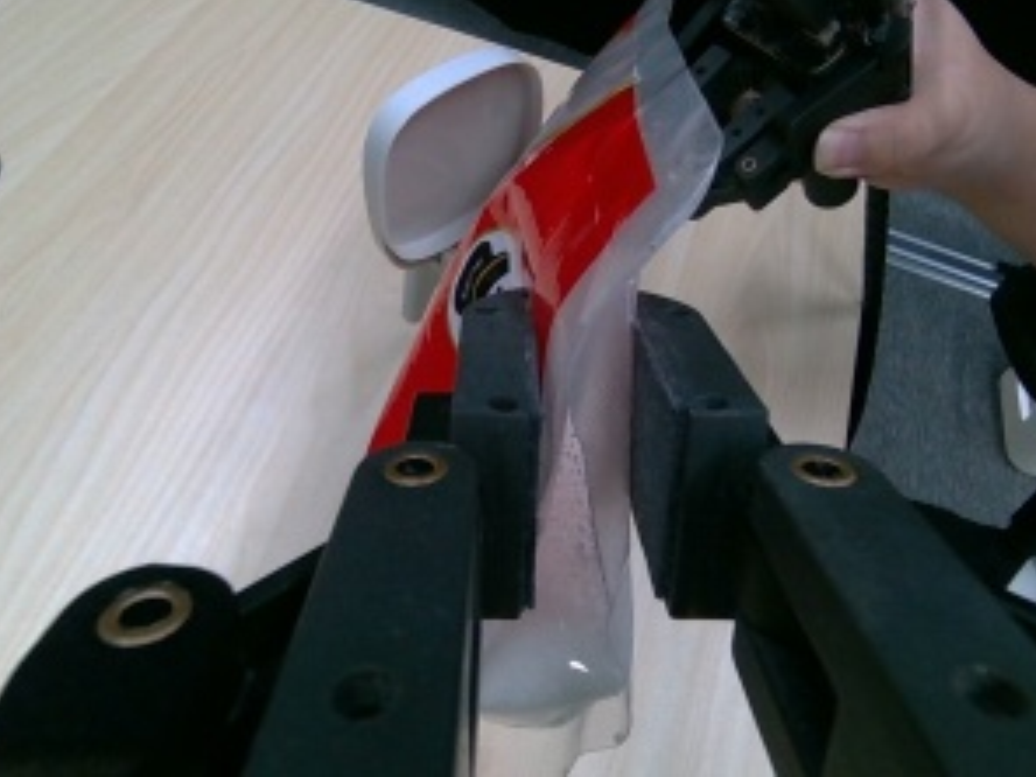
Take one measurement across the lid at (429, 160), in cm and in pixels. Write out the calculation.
True size ≈ 7.9 cm
Opposite edges: (376, 234), (509, 50)
Size in pixels = √((509 − 376)² + (234 − 50)²) = 227 px
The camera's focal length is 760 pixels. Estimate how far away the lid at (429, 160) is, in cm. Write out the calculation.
Depth = focal length × true size / size in pixels = 760 × 7.9 / 227 = 26.4 cm
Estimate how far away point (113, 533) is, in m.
0.34
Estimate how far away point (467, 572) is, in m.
0.06
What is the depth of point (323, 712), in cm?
5.0
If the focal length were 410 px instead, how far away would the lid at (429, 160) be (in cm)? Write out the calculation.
Depth = focal length × true size / size in pixels = 410 × 7.9 / 227 = 14.3 cm
